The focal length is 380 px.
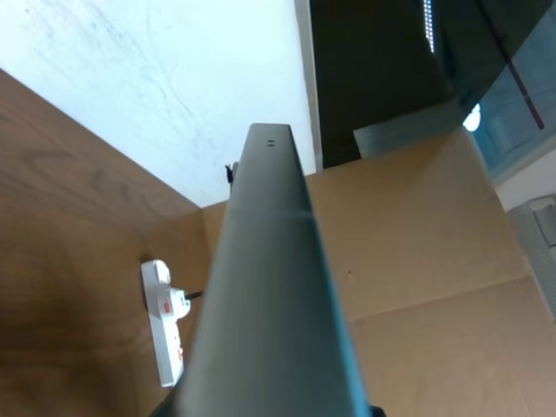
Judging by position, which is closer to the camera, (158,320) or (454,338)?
(158,320)

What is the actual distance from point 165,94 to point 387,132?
718 millimetres

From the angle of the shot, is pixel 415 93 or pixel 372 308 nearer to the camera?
pixel 372 308

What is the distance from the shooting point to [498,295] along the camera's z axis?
926mm

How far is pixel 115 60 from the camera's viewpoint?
0.465m

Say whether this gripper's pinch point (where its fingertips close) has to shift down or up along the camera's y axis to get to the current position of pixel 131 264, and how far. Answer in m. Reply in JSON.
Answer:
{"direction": "down", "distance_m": 0.059}

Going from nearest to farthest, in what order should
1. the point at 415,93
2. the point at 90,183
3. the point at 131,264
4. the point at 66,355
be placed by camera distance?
the point at 66,355 < the point at 90,183 < the point at 131,264 < the point at 415,93

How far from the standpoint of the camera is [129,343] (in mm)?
535

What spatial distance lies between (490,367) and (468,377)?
0.054 metres

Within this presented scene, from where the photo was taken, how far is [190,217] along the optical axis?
0.997 m

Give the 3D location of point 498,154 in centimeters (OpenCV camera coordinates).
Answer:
(172.5, -42.2, 302.0)

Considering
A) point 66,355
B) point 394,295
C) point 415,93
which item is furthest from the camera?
point 415,93

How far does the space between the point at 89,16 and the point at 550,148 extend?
2294 mm

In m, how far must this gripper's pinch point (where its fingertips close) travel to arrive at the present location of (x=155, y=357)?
0.581

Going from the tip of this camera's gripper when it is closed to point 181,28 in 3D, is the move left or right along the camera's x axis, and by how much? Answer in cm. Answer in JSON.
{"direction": "left", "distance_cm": 11.2}

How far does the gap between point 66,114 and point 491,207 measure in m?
0.973

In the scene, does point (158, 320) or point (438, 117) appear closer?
point (158, 320)

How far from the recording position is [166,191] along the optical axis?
2.842 feet

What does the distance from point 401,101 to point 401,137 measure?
9.8cm

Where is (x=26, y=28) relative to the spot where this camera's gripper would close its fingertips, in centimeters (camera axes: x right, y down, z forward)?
(-26.2, -22.5, 28.8)

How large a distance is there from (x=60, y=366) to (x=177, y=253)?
17.87 inches

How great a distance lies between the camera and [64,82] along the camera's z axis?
1.559ft

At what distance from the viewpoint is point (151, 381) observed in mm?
568

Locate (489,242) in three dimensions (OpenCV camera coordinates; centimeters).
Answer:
(52.6, 8.5, 96.1)

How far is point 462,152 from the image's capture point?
103.2 centimetres

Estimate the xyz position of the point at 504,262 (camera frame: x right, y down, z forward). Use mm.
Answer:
(553, 132, 944)

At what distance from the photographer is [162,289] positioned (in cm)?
62.7
